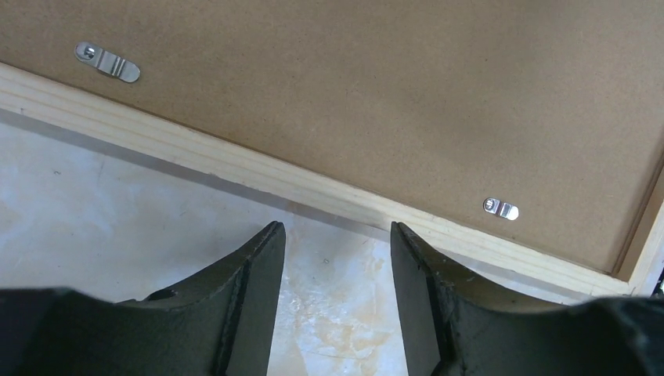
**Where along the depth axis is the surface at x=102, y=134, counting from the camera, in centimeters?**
13.0 centimeters

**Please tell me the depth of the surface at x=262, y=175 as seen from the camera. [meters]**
0.148 meters

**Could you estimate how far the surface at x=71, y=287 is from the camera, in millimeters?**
146 millimeters

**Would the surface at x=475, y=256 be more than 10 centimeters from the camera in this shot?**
yes

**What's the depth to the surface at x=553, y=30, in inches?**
7.3 inches

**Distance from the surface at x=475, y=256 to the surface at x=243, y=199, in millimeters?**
121 millimeters

